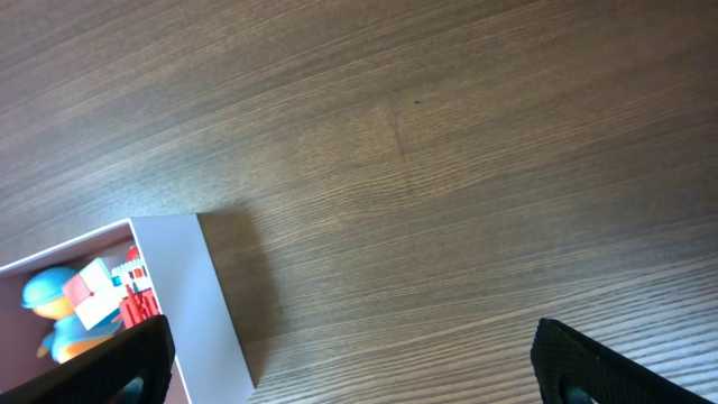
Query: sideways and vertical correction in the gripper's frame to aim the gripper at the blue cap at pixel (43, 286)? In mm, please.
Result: Left: 300mm, down: 146mm.
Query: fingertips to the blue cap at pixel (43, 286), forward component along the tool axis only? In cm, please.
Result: ~20.5cm.
